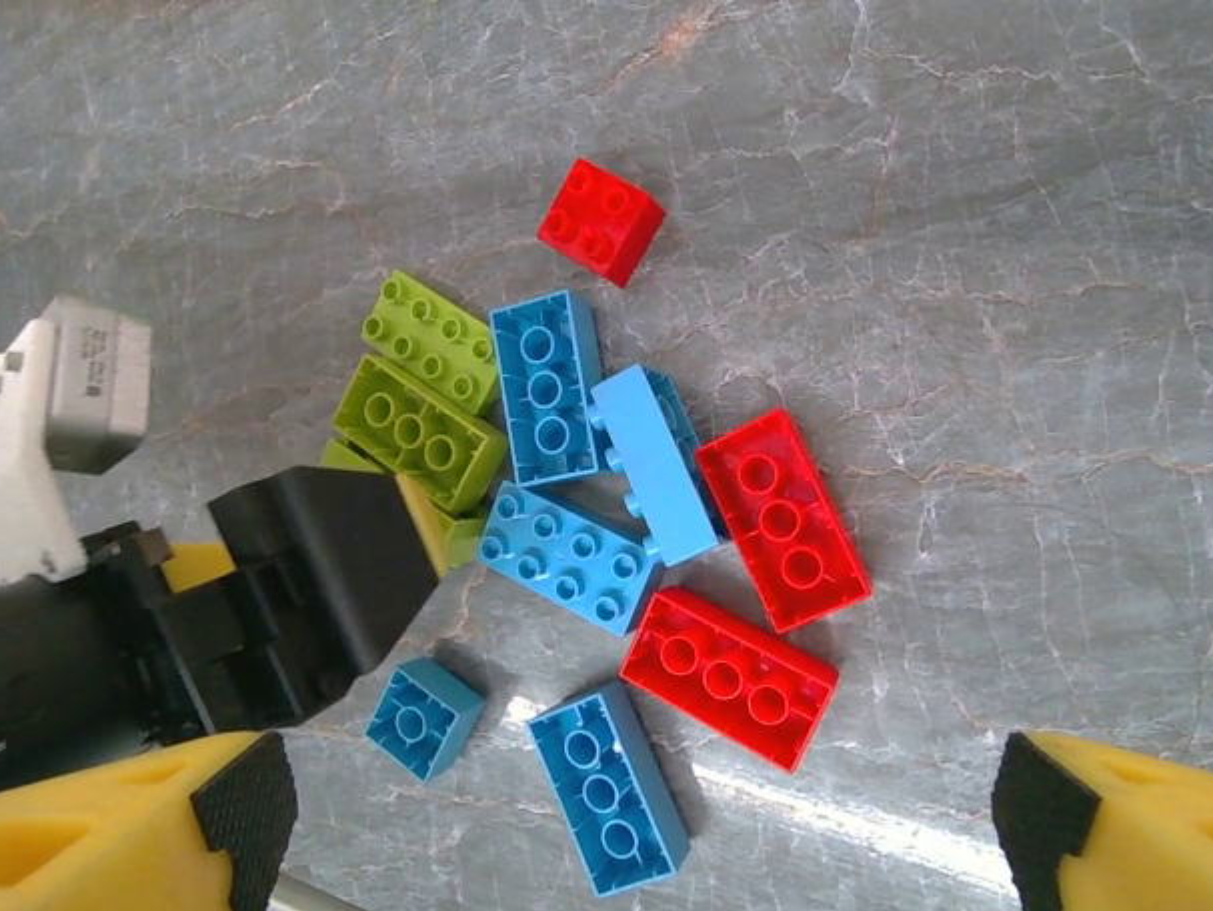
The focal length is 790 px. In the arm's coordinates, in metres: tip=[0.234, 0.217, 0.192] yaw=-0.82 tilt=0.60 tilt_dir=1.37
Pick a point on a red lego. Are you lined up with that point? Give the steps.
Red lego: at (601, 221)
Spot straight below the gripper: (832, 598)
Gap right in the picture ≈ -0.077 m
Gap up in the picture ≈ 0.126 m
Picture right, in the arm's axes = (cos(yaw), sin(yaw)) = (cos(-0.82), sin(-0.82)) = (0.682, -0.731)
Picture up, in the arm's axes = (-sin(yaw), cos(yaw)) = (0.731, 0.682)
Move = gap right · picture right + gap up · picture up = -0.077 · (0.682, -0.731) + 0.126 · (0.731, 0.682) = (0.040, 0.142) m
Target = tip + move = (0.234, 0.217) + (0.040, 0.142) = (0.274, 0.359) m
Distance to move = √(0.040² + 0.142²) = 0.148 m
Lined up (within 0.02 m)? 0.148 ≥ 0.02, so no
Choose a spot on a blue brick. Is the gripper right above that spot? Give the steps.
Blue brick: at (619, 809)
Spot straight below the gripper: (832, 598)
Gap right in the picture ≈ -0.073 m
Gap up in the picture ≈ -0.077 m
Picture right, in the arm's axes = (cos(yaw), sin(yaw)) = (cos(-0.82), sin(-0.82)) = (0.682, -0.731)
Picture up, in the arm's axes = (-sin(yaw), cos(yaw)) = (0.731, 0.682)
Move = gap right · picture right + gap up · picture up = -0.073 · (0.682, -0.731) + (-0.077) · (0.731, 0.682) = (-0.106, 0.001) m
Target = tip + move = (0.234, 0.217) + (-0.106, 0.001) = (0.128, 0.218) m
Distance to move = √((-0.106)² + 0.001²) = 0.106 m
Lined up (within 0.02 m)? 0.106 ≥ 0.02, so no
